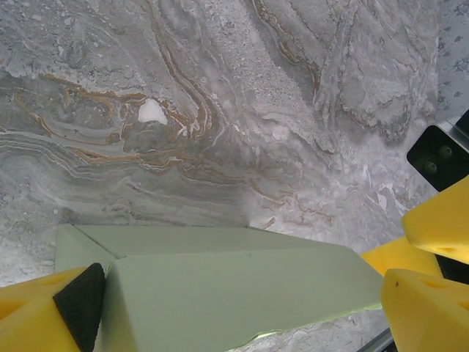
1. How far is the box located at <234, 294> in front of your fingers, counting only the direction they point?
About 5mm, forward only.
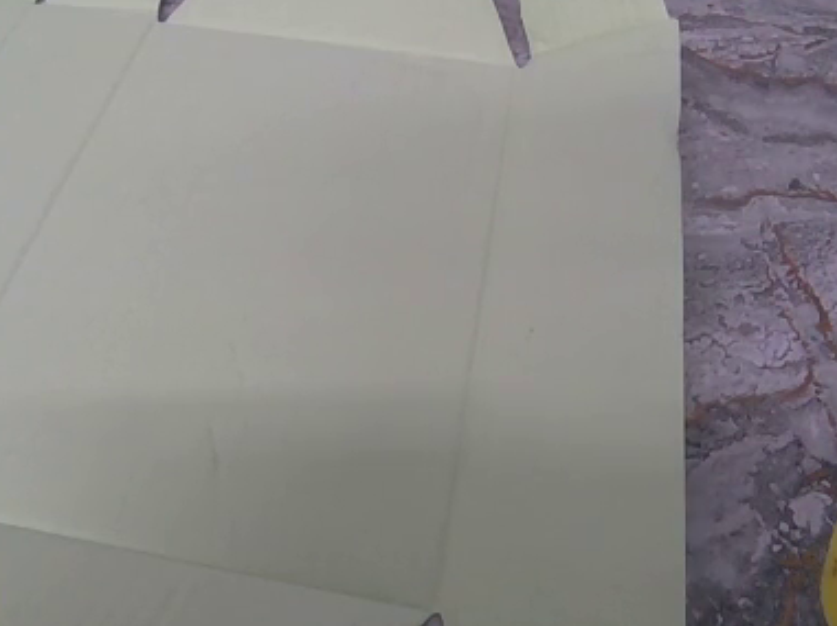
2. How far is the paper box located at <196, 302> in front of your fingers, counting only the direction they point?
About 92mm, forward only.
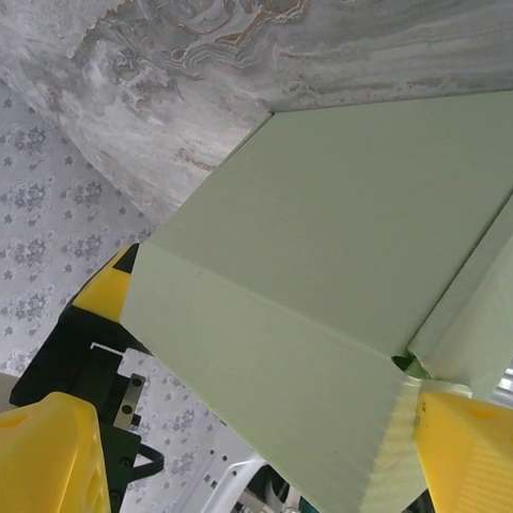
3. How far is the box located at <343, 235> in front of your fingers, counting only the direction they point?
About 54mm, forward only.
